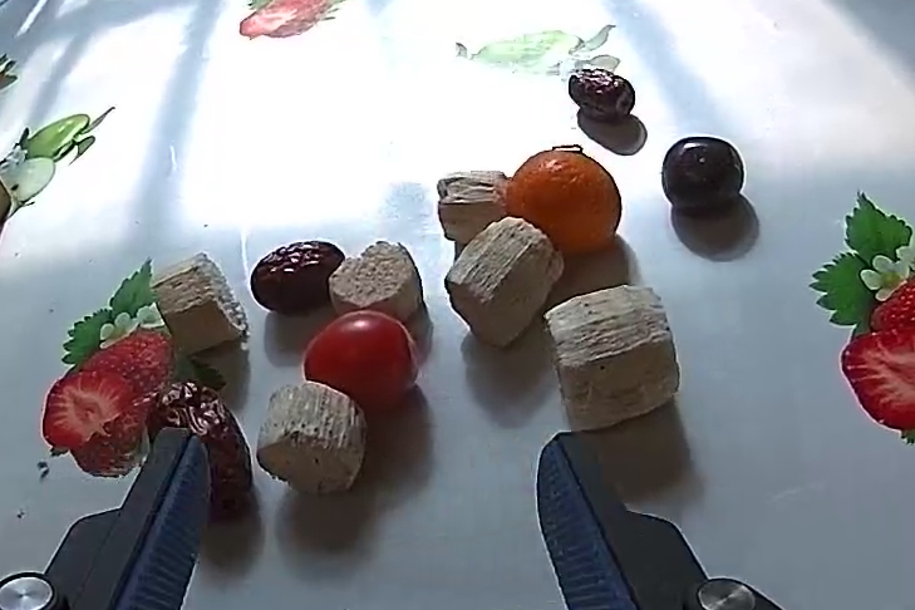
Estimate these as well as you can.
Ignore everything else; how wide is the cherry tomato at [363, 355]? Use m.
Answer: 0.030 m
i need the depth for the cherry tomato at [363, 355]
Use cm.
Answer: 20.7 cm
